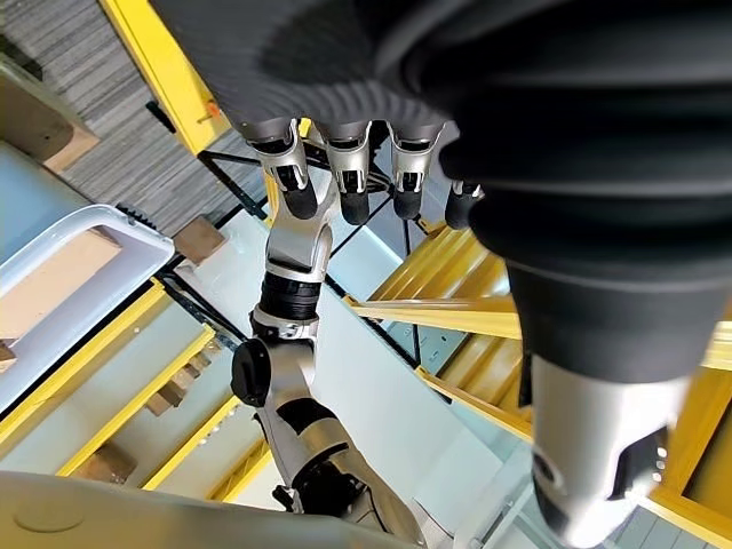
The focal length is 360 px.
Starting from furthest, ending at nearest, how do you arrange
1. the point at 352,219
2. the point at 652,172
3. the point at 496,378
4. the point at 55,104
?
the point at 496,378 > the point at 55,104 > the point at 352,219 > the point at 652,172

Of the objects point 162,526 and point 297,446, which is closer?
point 162,526

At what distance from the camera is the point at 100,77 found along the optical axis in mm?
1013

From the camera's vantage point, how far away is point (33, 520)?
14.9 cm

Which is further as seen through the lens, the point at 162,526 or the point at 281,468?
the point at 281,468

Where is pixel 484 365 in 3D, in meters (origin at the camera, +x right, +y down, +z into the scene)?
(0.377, 0.237, 1.208)

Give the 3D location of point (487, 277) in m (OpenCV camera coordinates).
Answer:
(0.220, -0.035, 0.683)

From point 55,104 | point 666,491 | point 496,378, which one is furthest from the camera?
point 496,378

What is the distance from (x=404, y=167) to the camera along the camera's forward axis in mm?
183

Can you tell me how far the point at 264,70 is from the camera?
80mm

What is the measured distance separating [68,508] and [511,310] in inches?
15.84

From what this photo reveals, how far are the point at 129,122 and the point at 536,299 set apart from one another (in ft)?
5.274

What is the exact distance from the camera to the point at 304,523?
0.224 m

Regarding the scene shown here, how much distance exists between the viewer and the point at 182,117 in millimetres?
1068

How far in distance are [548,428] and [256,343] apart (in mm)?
352

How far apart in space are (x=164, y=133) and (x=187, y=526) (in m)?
1.678

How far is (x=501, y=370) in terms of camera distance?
3.673ft

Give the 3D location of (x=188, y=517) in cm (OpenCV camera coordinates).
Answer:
(-9.8, 11.7, 19.0)

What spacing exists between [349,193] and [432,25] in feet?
0.476

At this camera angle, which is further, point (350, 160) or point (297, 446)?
point (297, 446)

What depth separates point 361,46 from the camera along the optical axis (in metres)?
0.066

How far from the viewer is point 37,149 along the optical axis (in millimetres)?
784

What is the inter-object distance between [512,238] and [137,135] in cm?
167.7
